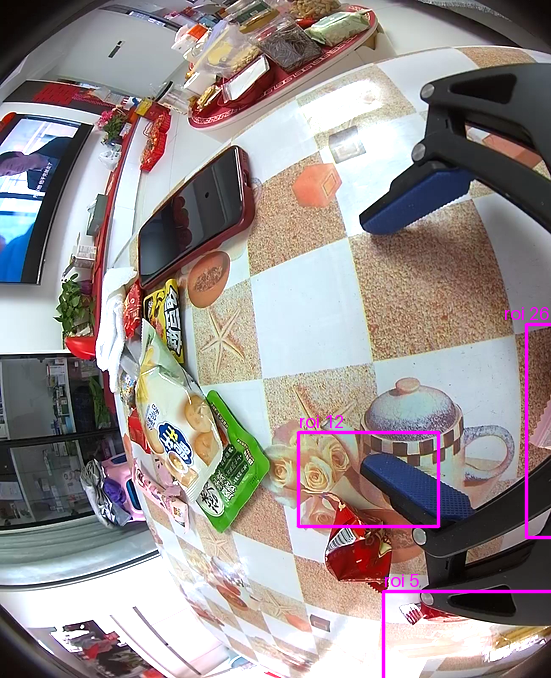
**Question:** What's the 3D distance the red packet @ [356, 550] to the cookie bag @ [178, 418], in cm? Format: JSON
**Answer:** {"estimate_cm": 15}

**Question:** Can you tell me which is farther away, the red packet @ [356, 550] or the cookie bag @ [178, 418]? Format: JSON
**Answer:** {"estimate": "cookie bag"}

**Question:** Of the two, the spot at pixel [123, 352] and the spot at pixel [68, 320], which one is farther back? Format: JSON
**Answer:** {"estimate": "spot at pixel [68, 320]"}

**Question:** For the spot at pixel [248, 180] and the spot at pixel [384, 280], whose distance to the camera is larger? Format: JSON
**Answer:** {"estimate": "spot at pixel [248, 180]"}

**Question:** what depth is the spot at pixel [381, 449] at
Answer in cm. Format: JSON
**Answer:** {"estimate_cm": 12}

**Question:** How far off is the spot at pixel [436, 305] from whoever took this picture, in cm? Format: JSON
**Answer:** {"estimate_cm": 10}

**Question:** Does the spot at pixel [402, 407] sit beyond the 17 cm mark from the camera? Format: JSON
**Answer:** {"estimate": false}

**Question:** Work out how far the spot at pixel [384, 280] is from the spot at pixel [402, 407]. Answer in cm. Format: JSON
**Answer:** {"estimate_cm": 6}

